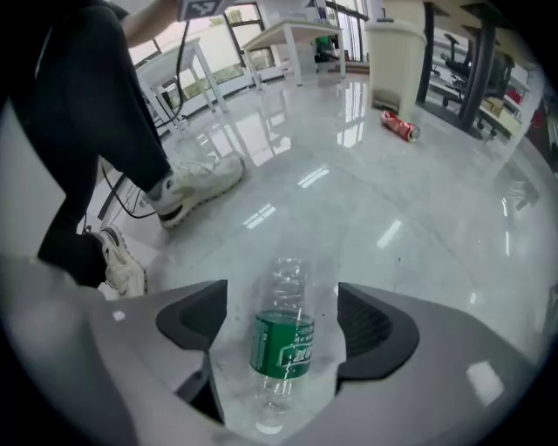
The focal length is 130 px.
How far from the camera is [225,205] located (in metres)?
0.348

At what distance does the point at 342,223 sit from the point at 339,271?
0.098 metres

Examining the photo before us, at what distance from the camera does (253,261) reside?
25.7cm

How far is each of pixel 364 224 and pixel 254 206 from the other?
0.257 meters

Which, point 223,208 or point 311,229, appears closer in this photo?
point 311,229

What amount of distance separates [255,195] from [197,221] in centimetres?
18.8

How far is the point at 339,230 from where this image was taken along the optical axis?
25.5 centimetres

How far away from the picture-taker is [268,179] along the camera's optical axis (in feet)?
1.190

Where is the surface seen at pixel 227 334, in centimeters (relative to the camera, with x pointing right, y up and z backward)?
(-10.6, -22.3, -19.8)

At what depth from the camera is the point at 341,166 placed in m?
0.339

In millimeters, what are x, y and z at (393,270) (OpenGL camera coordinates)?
(210, -94, -196)

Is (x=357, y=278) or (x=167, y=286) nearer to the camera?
(x=357, y=278)

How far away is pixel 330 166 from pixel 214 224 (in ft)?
1.161

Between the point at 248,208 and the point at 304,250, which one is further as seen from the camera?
the point at 248,208

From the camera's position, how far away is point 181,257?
295 millimetres

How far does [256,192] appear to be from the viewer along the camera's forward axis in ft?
1.135

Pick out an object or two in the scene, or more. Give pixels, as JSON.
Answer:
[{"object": "can", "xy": [399, 125]}, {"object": "beige trash bin", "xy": [398, 53]}, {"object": "clear plastic bottle", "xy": [284, 334]}]

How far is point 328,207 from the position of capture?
11.21 inches
